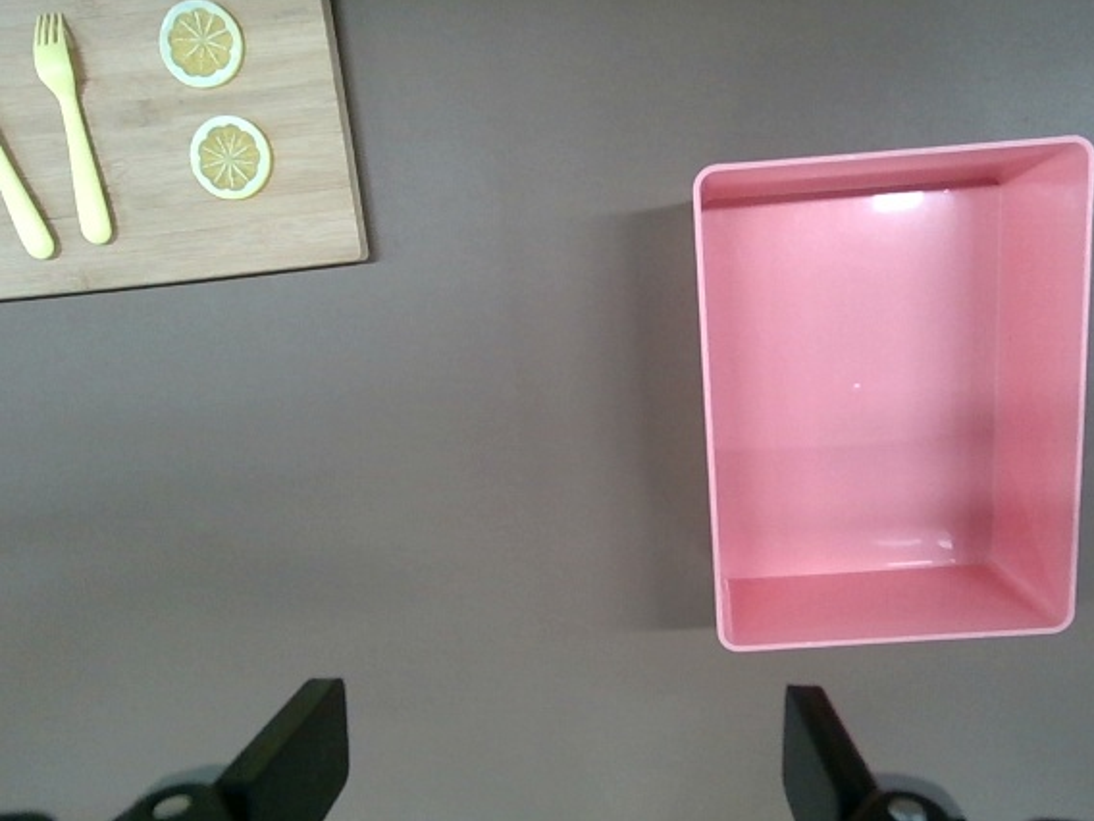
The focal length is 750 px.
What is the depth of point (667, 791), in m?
0.65
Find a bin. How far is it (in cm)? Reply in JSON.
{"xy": [867, 424], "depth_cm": 58.0}
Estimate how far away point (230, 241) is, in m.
0.56
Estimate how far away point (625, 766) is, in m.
0.65
